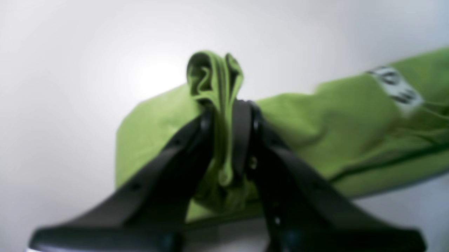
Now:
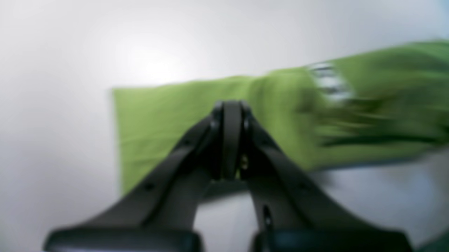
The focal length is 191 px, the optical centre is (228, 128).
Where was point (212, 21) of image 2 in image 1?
[227, 35]
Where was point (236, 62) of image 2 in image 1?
[260, 75]
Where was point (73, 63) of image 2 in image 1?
[85, 102]
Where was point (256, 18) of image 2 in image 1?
[274, 24]
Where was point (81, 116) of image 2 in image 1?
[100, 158]
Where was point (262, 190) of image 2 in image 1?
on the gripper
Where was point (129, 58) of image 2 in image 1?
[144, 88]
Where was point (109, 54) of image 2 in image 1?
[122, 86]
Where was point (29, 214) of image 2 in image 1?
out of view
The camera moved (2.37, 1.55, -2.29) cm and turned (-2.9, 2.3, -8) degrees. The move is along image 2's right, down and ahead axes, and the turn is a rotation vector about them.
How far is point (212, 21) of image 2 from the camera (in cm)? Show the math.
Same point in image 1: (227, 35)
Lens distortion: small
Corrected for the turn = (227, 35) rotated by (2.9, -2.3, 8) degrees = (233, 23)
Parallax in x = 233 - 212 = 21 px
Pixels from centre = 233 - 228 = 5 px
Depth = (focal length * move right - pixels from centre * move ahead) / parallax = (191 * 2.37 - 5 * (-2.29)) / 21 = (452.67 - (-11.45)) / 21 = 464.12 / 21 = 22.1 cm
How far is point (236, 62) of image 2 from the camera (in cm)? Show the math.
Same point in image 1: (260, 75)
Lens distortion: small
Corrected for the turn = (260, 75) rotated by (2.9, -2.3, 8) degrees = (260, 69)
Parallax in x = 260 - 236 = 24 px
Pixels from centre = 260 - 228 = 32 px
Depth = (focal length * move right - pixels from centre * move ahead) / parallax = (191 * 2.37 - 32 * (-2.29)) / 24 = (452.67 - (-73.28)) / 24 = 525.95 / 24 = 21.9 cm
